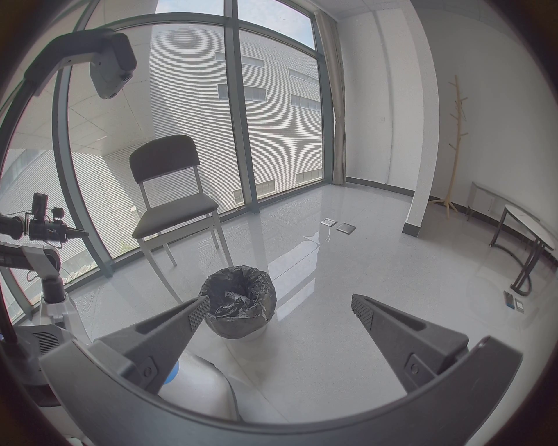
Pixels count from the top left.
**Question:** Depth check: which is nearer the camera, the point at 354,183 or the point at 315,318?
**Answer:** the point at 315,318

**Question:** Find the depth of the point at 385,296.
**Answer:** 60 cm

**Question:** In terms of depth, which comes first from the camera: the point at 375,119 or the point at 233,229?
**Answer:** the point at 233,229

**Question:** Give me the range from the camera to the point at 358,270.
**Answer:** 78 cm

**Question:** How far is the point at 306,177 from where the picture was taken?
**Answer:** 217 cm

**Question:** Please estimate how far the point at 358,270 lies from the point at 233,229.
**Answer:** 102 cm

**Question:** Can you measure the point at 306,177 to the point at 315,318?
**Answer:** 195 cm

